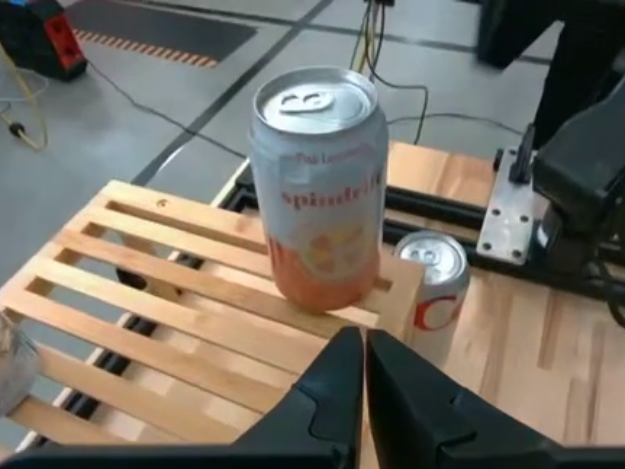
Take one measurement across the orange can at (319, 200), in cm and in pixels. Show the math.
Actual size ≈ 12.6 cm
Opposite edges: (319, 67), (319, 311)
Size in the image = 311 − 67 = 244 px
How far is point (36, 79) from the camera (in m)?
2.574
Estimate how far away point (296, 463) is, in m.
0.034
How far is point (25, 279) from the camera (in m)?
0.309
